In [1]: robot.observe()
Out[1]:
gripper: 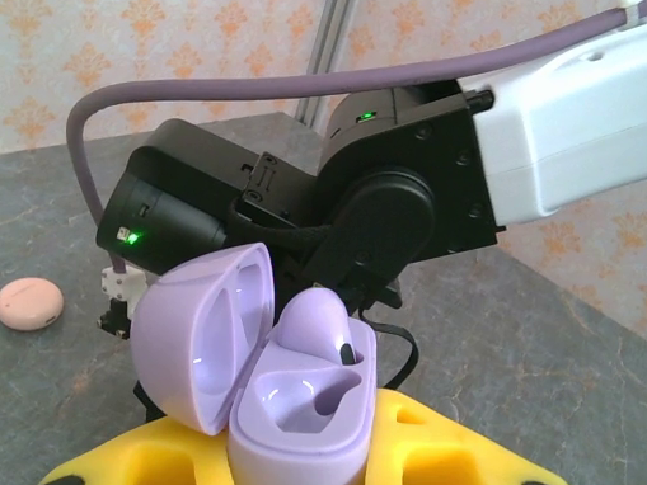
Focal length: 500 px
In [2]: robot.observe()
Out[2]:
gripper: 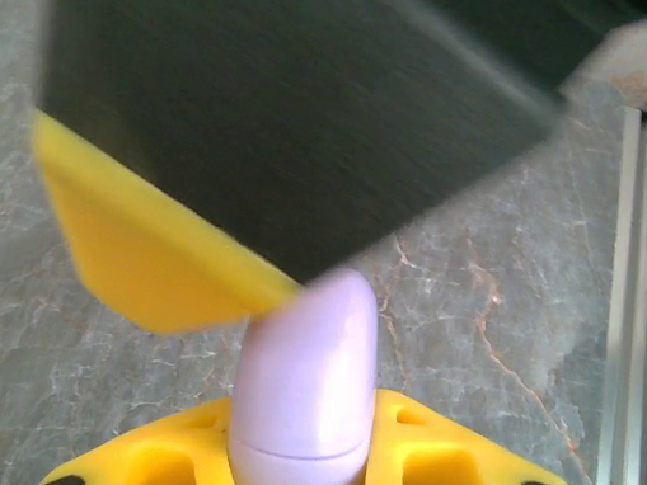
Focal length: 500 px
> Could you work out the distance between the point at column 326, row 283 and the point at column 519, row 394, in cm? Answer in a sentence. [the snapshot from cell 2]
The Euclidean distance from the point at column 326, row 283 to the point at column 519, row 394 measures 27.3 cm.
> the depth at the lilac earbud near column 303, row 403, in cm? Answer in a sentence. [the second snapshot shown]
The estimated depth of the lilac earbud near column 303, row 403 from the camera is 6.4 cm.
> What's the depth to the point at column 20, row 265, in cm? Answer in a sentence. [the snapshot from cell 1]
The estimated depth of the point at column 20, row 265 from the camera is 43.6 cm.
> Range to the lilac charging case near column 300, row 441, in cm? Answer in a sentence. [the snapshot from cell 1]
From the lens, the lilac charging case near column 300, row 441 is about 6.5 cm away.
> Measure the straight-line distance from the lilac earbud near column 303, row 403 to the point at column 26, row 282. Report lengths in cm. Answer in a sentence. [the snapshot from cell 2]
The real-world distance between the lilac earbud near column 303, row 403 and the point at column 26, row 282 is approximately 29.1 cm.
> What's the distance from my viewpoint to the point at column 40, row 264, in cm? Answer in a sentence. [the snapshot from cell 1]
By my estimate, the point at column 40, row 264 is 44.4 cm from the camera.
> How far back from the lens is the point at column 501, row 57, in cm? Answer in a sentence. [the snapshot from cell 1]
The camera is separated from the point at column 501, row 57 by 17.8 cm.
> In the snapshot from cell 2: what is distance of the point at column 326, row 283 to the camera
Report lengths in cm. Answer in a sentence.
The camera is separated from the point at column 326, row 283 by 7.1 cm.
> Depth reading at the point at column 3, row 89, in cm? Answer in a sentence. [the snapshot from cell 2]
Relative to the camera, the point at column 3, row 89 sits at a depth of 39.3 cm.
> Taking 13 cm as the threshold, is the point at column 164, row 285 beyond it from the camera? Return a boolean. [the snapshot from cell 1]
false
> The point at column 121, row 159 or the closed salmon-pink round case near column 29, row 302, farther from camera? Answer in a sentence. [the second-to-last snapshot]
From the camera's viewpoint, the farther of the point at column 121, row 159 and the closed salmon-pink round case near column 29, row 302 is the point at column 121, row 159.
